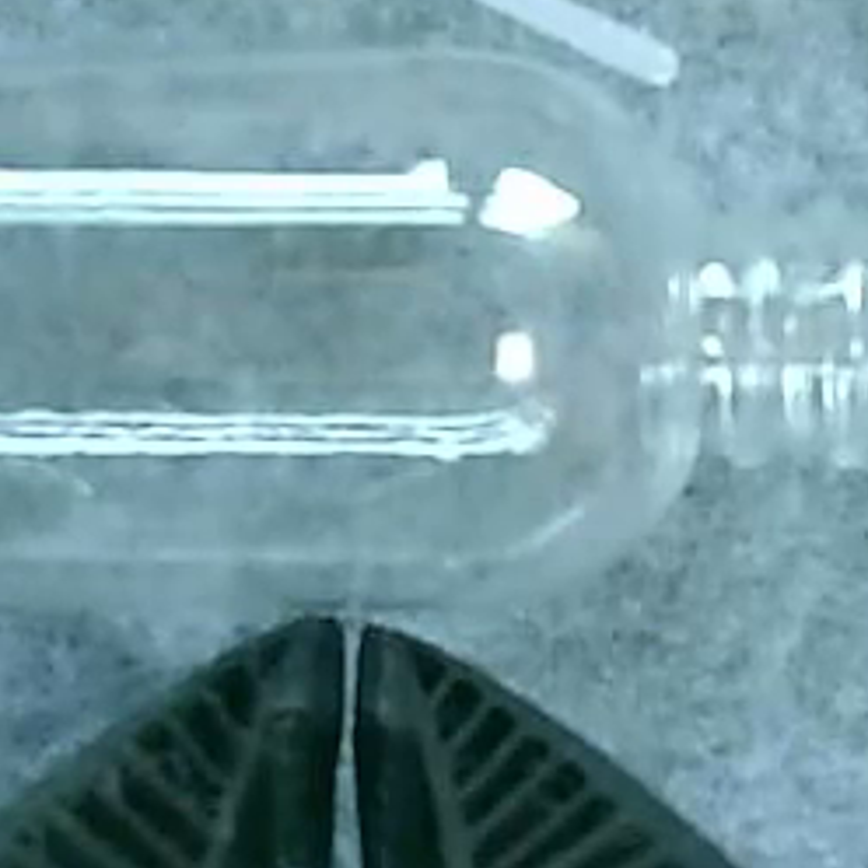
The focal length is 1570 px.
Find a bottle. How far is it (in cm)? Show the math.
Position in the image: (351, 334)
Edge pixels: (110, 599), (112, 67)
Apparent span = √((112 - 110)² + (599 - 67)²) = 532 px
True span ≈ 4.7 cm
Depth = focal length · true span / apparent span = 1570 · 4.7 / 532 = 13.9 cm
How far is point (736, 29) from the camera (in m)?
0.141
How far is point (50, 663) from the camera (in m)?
0.135
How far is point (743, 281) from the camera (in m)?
0.138
